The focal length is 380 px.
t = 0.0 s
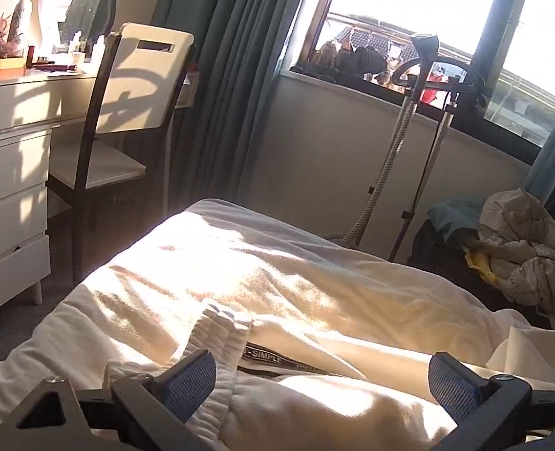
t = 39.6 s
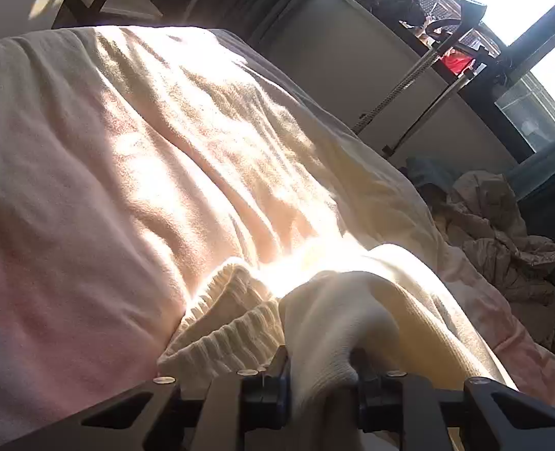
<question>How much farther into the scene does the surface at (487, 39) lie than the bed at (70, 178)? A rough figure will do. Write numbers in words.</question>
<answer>Eighty-four centimetres.</answer>
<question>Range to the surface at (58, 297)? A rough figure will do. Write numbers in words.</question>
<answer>Sixteen centimetres.</answer>
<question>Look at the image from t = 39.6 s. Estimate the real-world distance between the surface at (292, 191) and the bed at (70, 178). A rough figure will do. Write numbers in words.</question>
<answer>Twenty-two centimetres.</answer>
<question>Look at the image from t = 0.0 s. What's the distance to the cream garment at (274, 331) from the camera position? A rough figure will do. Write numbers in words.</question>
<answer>Twenty-seven centimetres.</answer>
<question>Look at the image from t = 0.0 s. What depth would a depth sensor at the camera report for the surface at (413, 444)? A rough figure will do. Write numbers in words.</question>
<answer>Twenty centimetres.</answer>
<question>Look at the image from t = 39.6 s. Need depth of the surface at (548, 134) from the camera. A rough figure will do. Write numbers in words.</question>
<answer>One hundred forty-seven centimetres.</answer>
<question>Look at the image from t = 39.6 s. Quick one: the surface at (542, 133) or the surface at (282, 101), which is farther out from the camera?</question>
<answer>The surface at (542, 133).</answer>
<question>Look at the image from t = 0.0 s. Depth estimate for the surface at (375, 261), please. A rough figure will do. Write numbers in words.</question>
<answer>Fifty-five centimetres.</answer>
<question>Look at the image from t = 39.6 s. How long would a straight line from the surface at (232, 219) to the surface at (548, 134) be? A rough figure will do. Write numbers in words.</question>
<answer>One hundred eighty-two centimetres.</answer>
